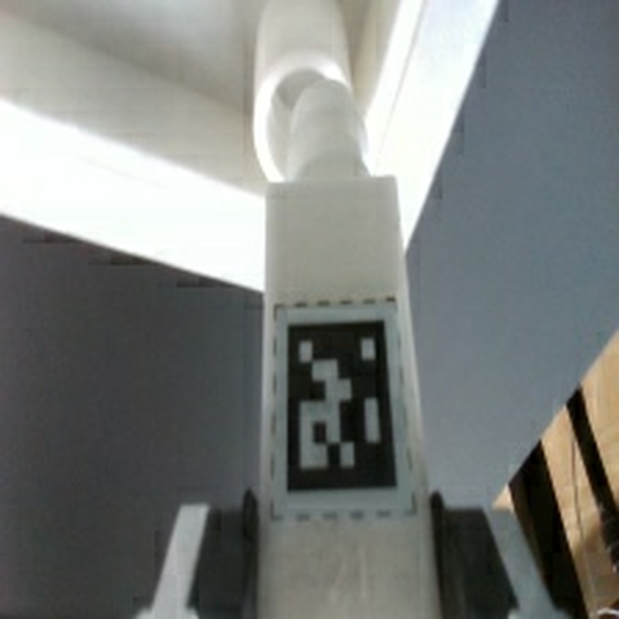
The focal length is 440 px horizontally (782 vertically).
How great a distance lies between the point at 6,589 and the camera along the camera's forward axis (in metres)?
0.34

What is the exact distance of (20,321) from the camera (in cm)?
21.4

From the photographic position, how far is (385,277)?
0.269 ft

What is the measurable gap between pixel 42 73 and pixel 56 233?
6.1 centimetres

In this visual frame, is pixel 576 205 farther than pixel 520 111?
Yes

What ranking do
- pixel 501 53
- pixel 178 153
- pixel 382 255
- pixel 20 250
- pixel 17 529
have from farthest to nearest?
pixel 17 529, pixel 20 250, pixel 501 53, pixel 178 153, pixel 382 255

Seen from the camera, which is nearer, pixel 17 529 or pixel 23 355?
pixel 23 355

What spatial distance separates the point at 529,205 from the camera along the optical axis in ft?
0.67

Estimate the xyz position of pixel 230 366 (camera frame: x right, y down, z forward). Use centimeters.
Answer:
(-4.6, 1.9, 24.0)

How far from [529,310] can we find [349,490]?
7.90 inches

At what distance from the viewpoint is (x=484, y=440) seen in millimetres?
292

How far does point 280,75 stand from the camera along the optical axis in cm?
13.4

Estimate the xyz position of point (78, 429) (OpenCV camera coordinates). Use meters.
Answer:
(-0.136, 0.041, 0.254)

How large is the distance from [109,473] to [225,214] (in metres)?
0.17

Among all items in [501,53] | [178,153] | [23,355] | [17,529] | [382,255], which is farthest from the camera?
[17,529]

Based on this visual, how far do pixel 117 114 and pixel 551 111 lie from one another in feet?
0.56

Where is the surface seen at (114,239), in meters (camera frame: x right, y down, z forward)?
(-0.072, -0.013, 0.157)

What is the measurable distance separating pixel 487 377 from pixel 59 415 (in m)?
0.25

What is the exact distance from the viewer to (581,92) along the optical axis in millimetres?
181

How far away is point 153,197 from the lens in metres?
0.15

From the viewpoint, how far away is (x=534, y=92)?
7.05 inches

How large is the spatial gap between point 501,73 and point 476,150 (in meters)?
0.02

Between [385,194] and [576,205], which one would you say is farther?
[576,205]
